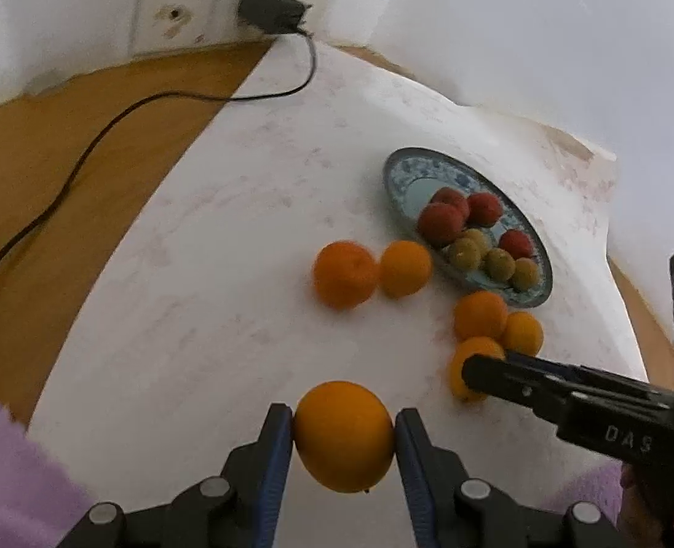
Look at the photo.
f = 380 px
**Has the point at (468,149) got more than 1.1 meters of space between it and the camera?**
No

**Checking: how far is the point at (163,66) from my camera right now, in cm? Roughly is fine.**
31 centimeters

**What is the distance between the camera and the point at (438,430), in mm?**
184 millimeters

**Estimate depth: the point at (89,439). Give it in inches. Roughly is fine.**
5 inches

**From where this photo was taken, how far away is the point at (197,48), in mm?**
345 millimeters

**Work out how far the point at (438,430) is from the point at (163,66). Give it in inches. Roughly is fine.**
16 inches

